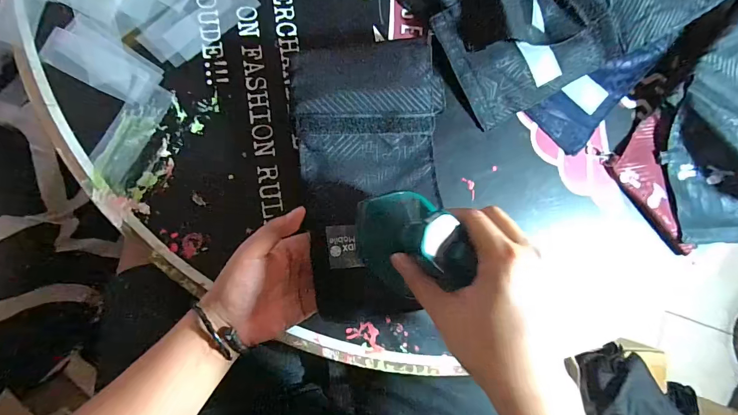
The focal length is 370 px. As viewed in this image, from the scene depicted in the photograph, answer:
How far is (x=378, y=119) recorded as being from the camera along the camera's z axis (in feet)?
1.240

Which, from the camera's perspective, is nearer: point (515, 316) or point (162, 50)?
point (515, 316)

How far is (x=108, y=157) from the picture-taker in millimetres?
382

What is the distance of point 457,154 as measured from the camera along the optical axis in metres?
0.433

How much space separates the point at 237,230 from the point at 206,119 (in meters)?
0.124

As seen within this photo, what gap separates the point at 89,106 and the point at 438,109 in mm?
359

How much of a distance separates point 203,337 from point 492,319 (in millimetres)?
236

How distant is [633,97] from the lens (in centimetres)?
47.2

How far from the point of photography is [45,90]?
384 millimetres

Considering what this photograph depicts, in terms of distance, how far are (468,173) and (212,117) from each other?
0.957ft

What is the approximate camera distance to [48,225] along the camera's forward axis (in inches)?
26.00

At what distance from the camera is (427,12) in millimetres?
425

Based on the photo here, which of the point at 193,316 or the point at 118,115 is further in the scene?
the point at 118,115

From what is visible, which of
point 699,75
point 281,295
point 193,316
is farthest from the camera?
point 699,75

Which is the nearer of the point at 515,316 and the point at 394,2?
the point at 515,316

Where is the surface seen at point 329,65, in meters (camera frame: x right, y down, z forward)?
(-0.040, -0.143, 0.376)

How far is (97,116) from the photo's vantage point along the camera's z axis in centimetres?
38.4

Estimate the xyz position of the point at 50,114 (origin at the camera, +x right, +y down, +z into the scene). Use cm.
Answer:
(-32.3, -9.4, 37.9)

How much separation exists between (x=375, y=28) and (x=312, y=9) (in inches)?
2.90

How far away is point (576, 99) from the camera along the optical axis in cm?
45.9

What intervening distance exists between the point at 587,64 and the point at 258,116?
0.404 metres

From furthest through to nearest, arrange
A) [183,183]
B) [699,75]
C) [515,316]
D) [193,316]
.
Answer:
[699,75], [183,183], [193,316], [515,316]

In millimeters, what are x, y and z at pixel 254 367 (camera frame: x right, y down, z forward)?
(-131, 183, 428)
